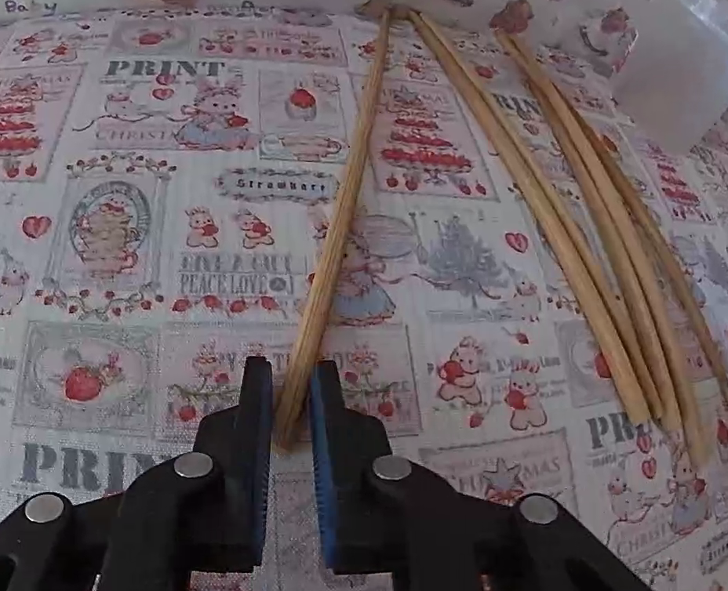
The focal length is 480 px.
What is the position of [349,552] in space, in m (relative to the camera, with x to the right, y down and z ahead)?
(-0.001, 0.041, 0.068)

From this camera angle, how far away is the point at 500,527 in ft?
0.235

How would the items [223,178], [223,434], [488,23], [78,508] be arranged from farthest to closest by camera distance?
1. [488,23]
2. [223,178]
3. [223,434]
4. [78,508]

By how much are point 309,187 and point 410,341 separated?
6.6 cm

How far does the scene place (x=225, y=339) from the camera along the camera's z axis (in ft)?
0.444

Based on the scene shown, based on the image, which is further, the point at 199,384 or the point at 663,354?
the point at 663,354

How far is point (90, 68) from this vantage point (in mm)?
172

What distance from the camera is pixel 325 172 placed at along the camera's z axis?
0.574 feet

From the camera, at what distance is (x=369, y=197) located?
6.88 inches

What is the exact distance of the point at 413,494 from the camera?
7.5cm

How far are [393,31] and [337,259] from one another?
15.8cm

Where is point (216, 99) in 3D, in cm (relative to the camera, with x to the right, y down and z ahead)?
(-6.0, -8.1, 18.0)

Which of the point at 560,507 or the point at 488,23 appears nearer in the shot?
the point at 560,507

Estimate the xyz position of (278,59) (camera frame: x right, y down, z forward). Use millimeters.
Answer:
(-37, -109, 202)

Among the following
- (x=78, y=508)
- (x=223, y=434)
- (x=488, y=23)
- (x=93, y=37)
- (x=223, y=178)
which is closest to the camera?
(x=78, y=508)

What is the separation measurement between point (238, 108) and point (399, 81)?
0.269ft

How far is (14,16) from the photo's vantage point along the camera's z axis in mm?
169

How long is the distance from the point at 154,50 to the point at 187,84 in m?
0.032

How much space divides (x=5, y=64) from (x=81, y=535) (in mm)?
218

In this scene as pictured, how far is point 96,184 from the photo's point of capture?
0.481 feet

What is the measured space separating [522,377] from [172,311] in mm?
114

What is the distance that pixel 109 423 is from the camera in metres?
0.114

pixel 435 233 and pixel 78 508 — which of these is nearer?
pixel 78 508
